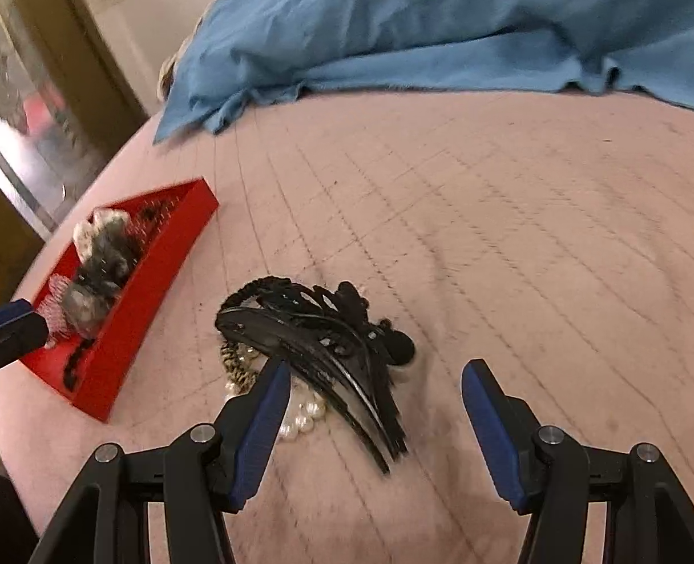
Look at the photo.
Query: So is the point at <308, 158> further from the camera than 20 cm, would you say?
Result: Yes
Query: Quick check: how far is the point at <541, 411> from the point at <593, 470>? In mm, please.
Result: 79 mm
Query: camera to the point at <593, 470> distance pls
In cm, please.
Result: 5.8 cm
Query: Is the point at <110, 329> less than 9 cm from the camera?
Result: No
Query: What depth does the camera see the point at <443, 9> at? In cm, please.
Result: 31.4 cm
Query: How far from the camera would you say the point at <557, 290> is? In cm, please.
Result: 16.2 cm
